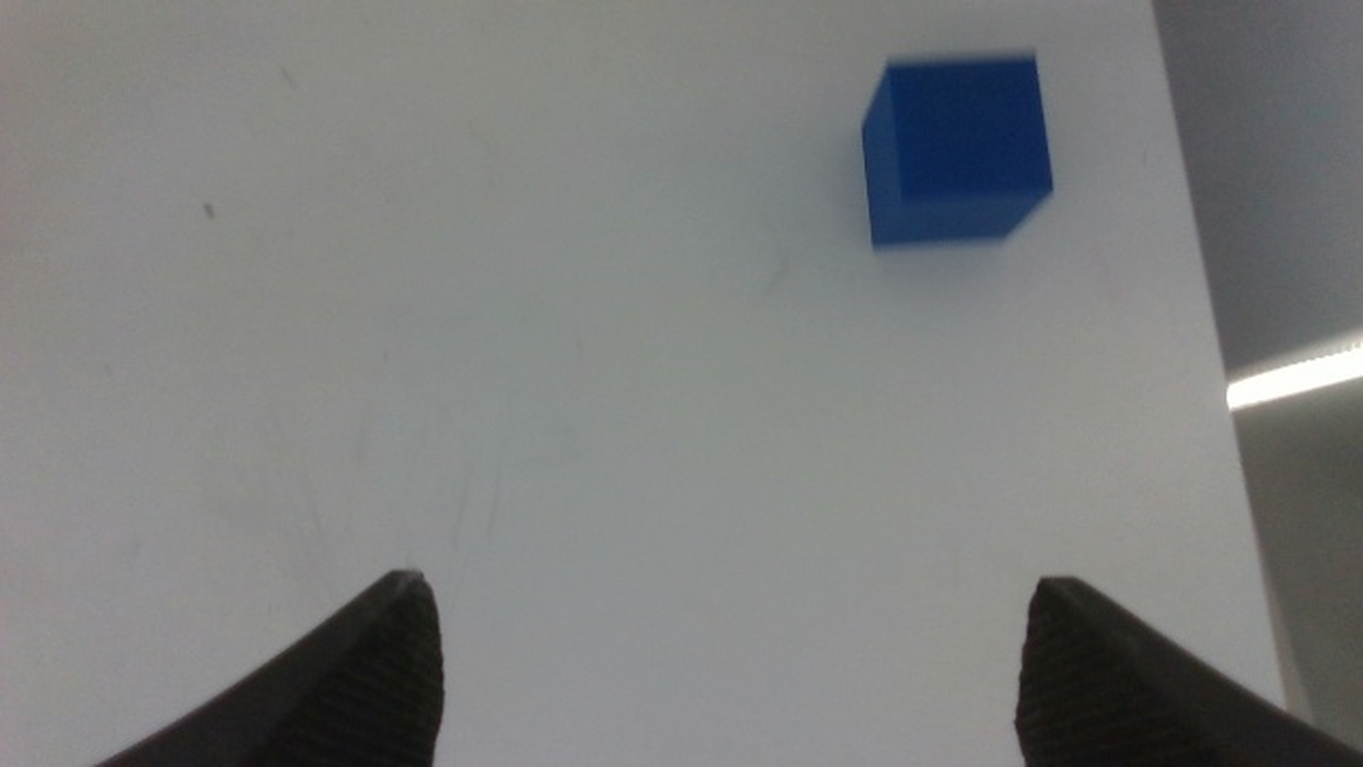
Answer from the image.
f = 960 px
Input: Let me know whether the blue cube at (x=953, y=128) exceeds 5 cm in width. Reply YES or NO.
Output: YES
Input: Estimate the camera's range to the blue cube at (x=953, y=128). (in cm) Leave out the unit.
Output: 31.0
